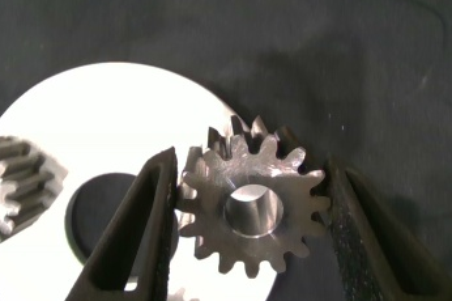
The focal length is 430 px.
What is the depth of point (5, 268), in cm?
18.9
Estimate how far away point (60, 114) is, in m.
0.172
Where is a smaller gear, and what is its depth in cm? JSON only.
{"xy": [252, 211], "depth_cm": 11.9}
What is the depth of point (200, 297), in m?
0.185
